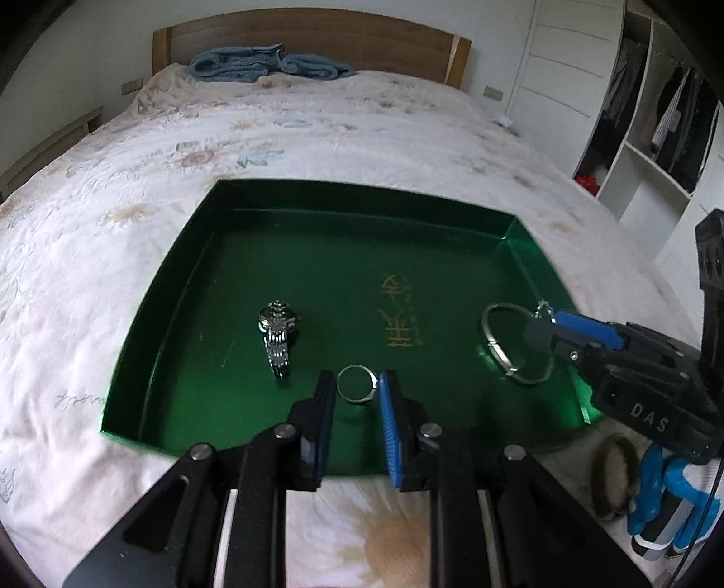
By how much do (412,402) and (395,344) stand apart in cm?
7.1

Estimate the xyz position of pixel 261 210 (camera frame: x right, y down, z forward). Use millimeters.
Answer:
(-88, -86, 232)

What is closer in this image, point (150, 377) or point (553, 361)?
point (150, 377)

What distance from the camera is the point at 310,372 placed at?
14.6 centimetres

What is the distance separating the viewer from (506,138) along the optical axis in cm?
77.8

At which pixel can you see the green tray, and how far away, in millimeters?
(190, 289), 167 millimeters

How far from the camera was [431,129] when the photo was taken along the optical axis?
0.57 m

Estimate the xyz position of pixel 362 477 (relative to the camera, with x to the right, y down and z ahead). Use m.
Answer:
(0.002, 0.082, 0.113)

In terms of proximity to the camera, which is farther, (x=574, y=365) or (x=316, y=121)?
(x=316, y=121)

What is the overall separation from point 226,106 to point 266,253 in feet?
2.52

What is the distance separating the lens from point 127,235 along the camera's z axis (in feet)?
0.63

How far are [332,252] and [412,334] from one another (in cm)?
8.9

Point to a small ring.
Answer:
[356, 383]

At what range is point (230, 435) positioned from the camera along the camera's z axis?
11.6cm

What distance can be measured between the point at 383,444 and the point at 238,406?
7.6 cm

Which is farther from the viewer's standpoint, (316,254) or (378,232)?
(378,232)

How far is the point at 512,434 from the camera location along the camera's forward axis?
5.31 inches

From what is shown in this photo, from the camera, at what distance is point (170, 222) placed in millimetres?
210

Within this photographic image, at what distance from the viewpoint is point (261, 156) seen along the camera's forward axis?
0.33 m
